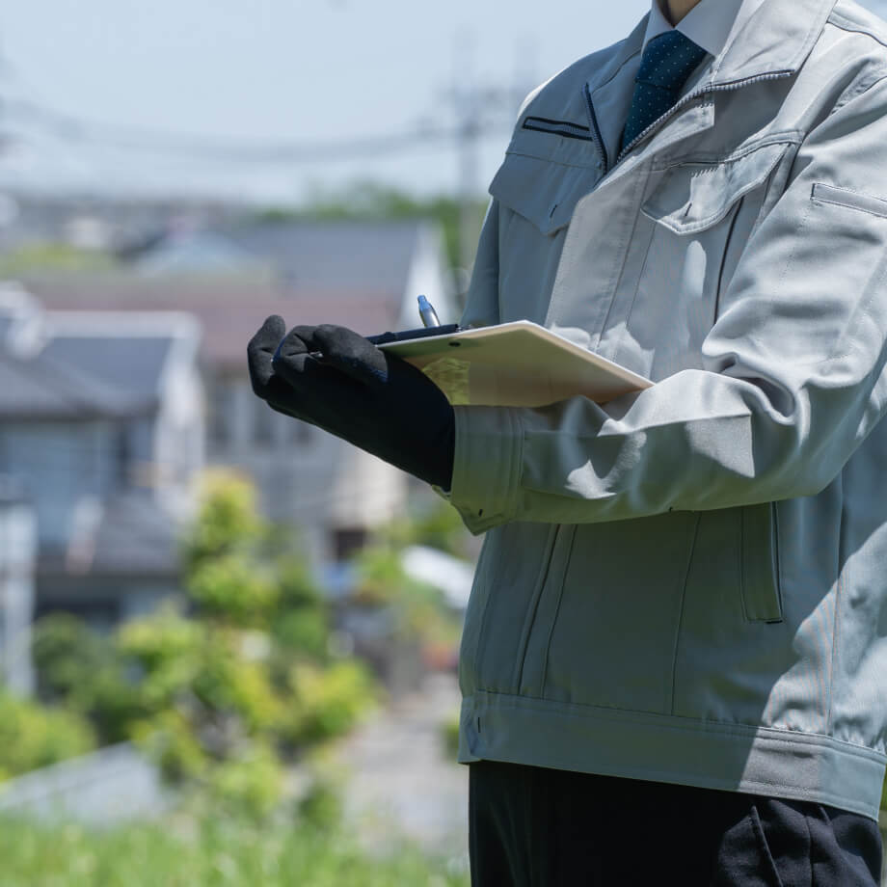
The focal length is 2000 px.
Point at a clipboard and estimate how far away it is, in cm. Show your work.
Location: (515, 366)
Endpoints: (378, 345), (652, 384)
Size in the image = sqrt((652 - 378)^2 + (384 - 345)^2) = 277 px
Actual size: about 23.4 cm
Distance = focal length * actual size / size in the image = 2000 * 23.4 / 277 = 169.0 cm
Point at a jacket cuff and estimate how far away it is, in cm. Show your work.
Location: (487, 466)
Endpoints: (483, 531), (490, 407)
Size in the image = sqrt((490 - 483)^2 + (531 - 407)^2) = 124 px
Actual size: about 10.3 cm
Distance = focal length * actual size / size in the image = 2000 * 10.3 / 124 = 166.1 cm
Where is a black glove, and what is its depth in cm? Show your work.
Location: (356, 394)
Endpoints: (254, 338), (452, 448)
Size in the image = sqrt((452 - 254)^2 + (448 - 338)^2) = 227 px
Actual size: about 18.9 cm
Distance = focal length * actual size / size in the image = 2000 * 18.9 / 227 = 166.5 cm
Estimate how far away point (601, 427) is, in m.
1.654
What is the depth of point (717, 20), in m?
1.806
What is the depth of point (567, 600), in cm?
177.0
